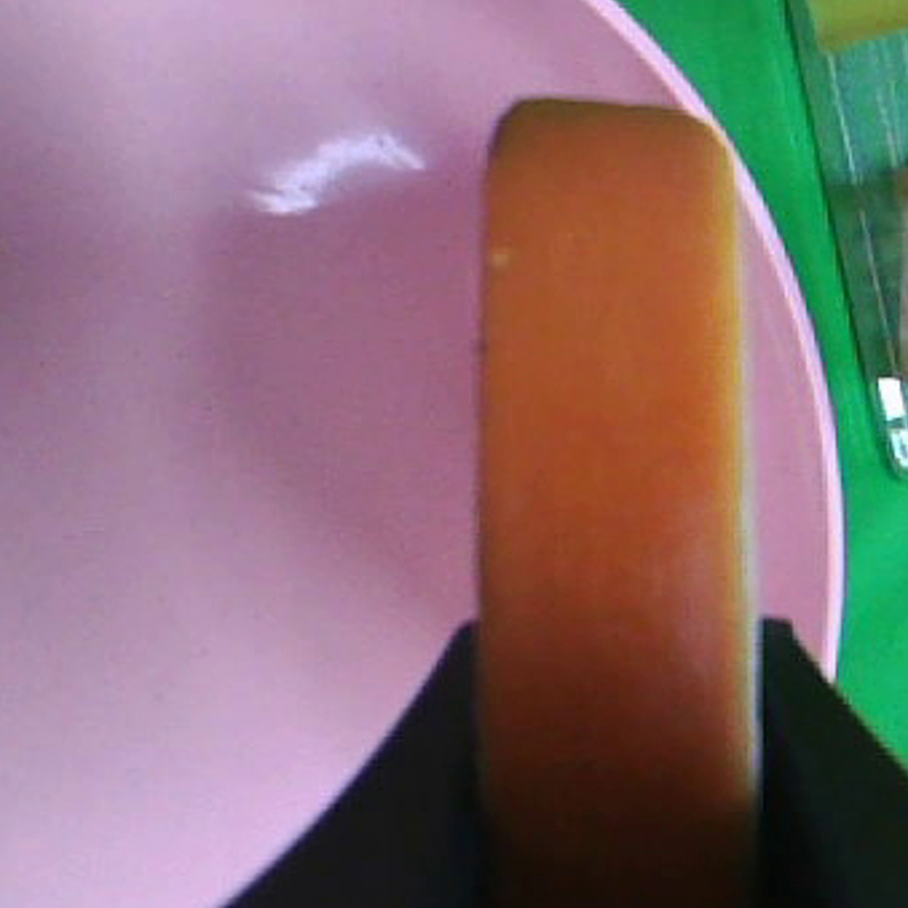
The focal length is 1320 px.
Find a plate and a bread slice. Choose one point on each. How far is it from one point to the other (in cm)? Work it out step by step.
Plate: pixel (140, 76), depth ≈ 18.0 cm
Bread slice: pixel (614, 633), depth ≈ 8.4 cm
Difference in the image plane ≈ 8.6 cm
Depth difference = 18.0 − 8.4 = 9.6 cm
Straight-line distance = √(difference in the image plane² + depth difference²) = √(8.6² + 9.6²) = 12.9 cm
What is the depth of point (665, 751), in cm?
8.4
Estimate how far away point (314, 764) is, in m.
0.20
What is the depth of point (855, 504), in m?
0.28
